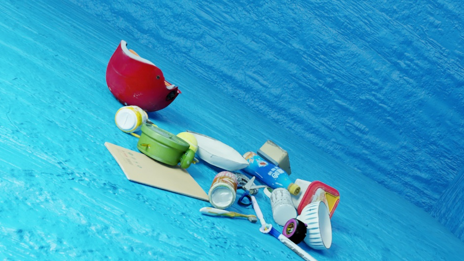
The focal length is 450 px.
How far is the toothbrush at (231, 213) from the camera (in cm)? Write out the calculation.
Edge pixels: (199, 209), (257, 219)
Actual span across the line of sight ~ 12.4 cm
Span in the image = sqrt((257 - 199)**2 + (219 - 209)**2) = 59 px
Distance from the camera = focal length * actual span / span in the image = 450 * 12.4 / 59 = 94.6 cm
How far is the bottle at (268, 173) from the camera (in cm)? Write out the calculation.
Edge pixels: (243, 157), (300, 191)
Actual span across the line of sight ~ 19.6 cm
Span in the image = sqrt((300 - 243)**2 + (191 - 157)**2) = 66 px
Distance from the camera = focal length * actual span / span in the image = 450 * 19.6 / 66 = 133.6 cm
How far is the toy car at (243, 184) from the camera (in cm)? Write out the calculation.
Edge pixels: (230, 172), (257, 193)
Actual span across the line of sight ~ 9.2 cm
Span in the image = sqrt((257 - 230)**2 + (193 - 172)**2) = 34 px
Distance from the camera = focal length * actual span / span in the image = 450 * 9.2 / 34 = 121.8 cm
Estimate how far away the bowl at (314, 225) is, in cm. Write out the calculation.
Edge pixels: (310, 203), (323, 249)
Actual span across the line of sight ~ 11.6 cm
Span in the image = sqrt((323 - 310)**2 + (249 - 203)**2) = 48 px
Distance from the camera = focal length * actual span / span in the image = 450 * 11.6 / 48 = 108.8 cm
